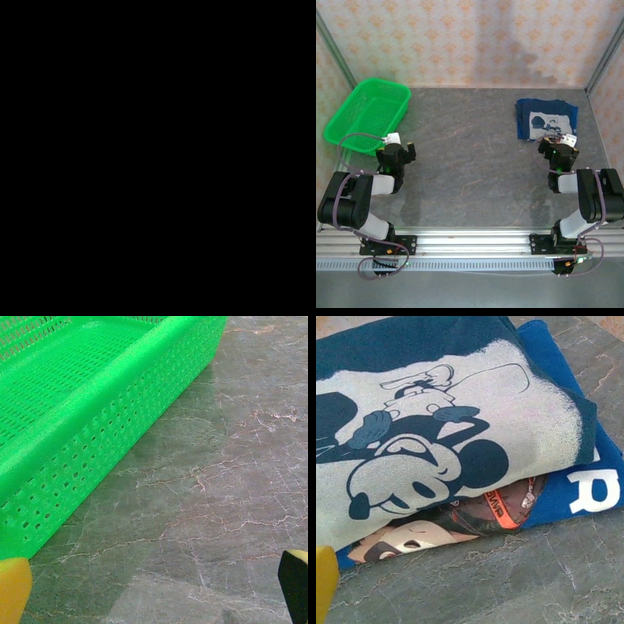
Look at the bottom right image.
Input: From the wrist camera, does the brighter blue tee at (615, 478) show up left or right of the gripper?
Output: right
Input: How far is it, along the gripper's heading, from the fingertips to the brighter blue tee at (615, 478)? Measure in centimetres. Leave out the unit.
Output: 6.9
